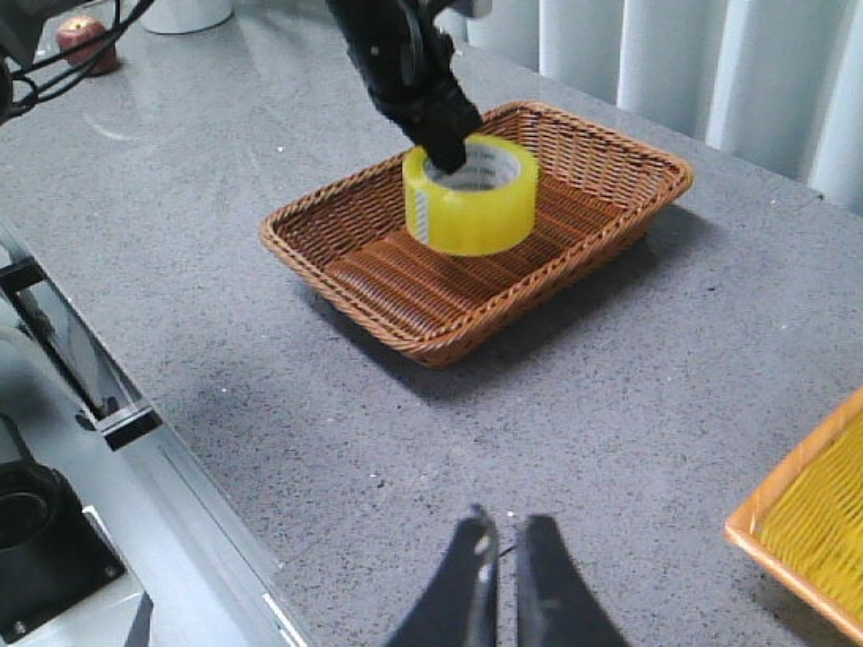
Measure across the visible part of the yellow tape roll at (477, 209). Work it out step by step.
True span ≈ 10.6 cm
Opposite edges: (406, 194), (535, 194)
Span in pixels = 535 - 406 = 129 px
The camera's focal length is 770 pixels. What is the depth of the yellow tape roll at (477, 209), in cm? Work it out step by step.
Depth = focal length * true span / span in pixels = 770 * 10.6 / 129 = 63.3 cm
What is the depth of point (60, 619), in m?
0.596
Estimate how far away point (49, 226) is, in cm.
81.7
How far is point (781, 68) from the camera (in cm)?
78.2
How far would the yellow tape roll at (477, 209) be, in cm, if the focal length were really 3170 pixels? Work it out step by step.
Depth = focal length * true span / span in pixels = 3170 * 10.6 / 129 = 260.5 cm
